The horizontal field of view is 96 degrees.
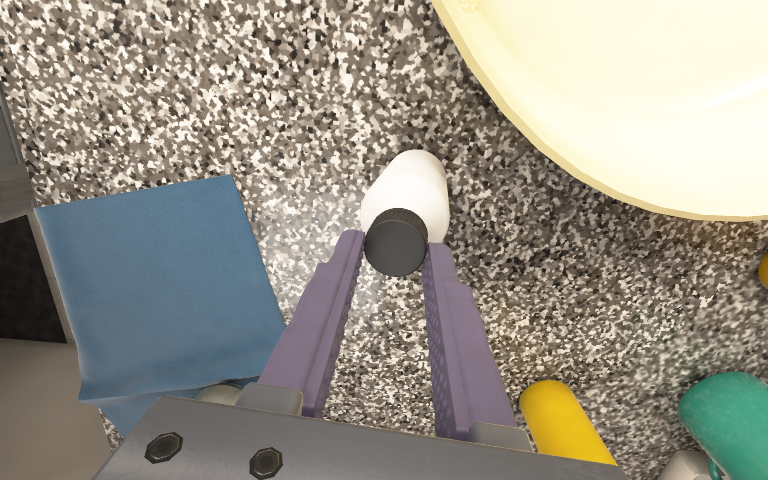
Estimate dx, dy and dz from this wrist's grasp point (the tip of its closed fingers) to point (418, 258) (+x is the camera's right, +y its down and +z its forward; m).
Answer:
(0.011, 0.003, -0.006)

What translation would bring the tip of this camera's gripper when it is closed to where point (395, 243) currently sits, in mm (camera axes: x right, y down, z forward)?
(0, -4, -7)

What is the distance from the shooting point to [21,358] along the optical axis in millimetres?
1372

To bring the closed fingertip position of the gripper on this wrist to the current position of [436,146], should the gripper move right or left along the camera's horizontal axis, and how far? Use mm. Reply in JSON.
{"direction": "right", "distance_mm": 43}

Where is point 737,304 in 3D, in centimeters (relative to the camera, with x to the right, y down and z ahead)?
(39.1, 7.1, 38.0)

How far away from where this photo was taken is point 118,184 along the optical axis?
0.330 meters

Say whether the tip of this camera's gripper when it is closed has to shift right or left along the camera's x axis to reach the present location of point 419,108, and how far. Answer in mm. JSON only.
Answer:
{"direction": "right", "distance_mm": 26}

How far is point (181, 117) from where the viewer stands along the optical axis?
0.305m

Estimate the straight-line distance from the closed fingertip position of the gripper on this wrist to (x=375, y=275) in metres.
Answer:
0.203

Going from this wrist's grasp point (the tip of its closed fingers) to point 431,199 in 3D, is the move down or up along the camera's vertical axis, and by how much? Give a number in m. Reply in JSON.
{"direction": "up", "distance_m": 0.028}

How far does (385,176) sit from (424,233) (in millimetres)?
54

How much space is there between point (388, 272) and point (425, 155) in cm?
13.7

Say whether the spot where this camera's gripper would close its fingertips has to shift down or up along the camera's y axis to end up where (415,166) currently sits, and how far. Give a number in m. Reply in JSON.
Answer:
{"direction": "up", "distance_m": 0.053}

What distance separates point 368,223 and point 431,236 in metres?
0.036

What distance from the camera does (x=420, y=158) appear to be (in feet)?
0.825

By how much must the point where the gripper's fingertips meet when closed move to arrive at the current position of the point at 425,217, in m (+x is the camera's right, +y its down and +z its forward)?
(0.017, -0.018, 0.014)

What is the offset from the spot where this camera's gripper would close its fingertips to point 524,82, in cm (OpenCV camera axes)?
(9.9, -12.3, 8.8)

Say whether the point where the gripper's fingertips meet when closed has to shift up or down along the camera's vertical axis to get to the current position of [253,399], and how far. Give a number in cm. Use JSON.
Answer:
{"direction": "down", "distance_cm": 2.6}

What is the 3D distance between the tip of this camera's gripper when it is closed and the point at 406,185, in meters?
0.042

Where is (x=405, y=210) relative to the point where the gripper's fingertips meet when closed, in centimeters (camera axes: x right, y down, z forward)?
(0.6, -2.1, 0.4)
